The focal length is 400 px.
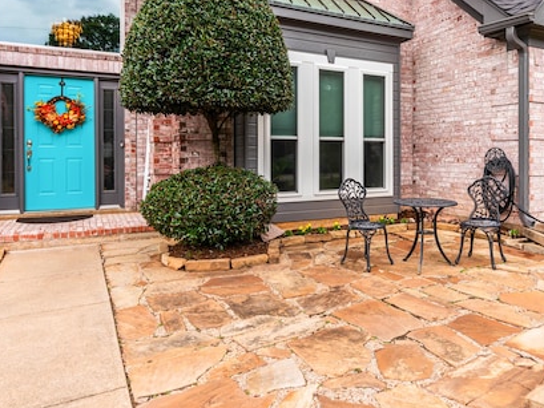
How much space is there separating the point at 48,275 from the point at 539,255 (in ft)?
17.8

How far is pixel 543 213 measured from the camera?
5078 millimetres

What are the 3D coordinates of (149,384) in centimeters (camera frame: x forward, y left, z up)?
(232, 63, -95)

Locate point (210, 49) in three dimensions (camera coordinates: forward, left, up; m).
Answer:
(4.22, 0.62, 1.62)

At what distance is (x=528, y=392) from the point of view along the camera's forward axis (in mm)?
1952

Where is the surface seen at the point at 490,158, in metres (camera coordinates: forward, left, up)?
(5.36, -3.13, 0.65)

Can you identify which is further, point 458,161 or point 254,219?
point 458,161

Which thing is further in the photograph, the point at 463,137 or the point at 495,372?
the point at 463,137

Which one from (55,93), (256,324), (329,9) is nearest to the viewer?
(256,324)

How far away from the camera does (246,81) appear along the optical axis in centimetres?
434

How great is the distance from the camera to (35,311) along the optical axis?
3476mm

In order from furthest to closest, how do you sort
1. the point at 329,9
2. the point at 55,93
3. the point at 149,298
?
the point at 55,93
the point at 329,9
the point at 149,298

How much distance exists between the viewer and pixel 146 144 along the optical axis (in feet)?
23.7

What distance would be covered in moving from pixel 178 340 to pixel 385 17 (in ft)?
18.4

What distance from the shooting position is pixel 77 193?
711 centimetres

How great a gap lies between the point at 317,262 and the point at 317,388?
250cm

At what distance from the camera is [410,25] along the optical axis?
19.7ft

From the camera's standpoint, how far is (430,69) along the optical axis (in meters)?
6.33

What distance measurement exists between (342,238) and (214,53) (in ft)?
10.0

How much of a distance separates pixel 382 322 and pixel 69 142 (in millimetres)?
6054

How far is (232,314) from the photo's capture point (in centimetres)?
321

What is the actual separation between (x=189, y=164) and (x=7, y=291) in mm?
2573

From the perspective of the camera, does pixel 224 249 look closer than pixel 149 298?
No
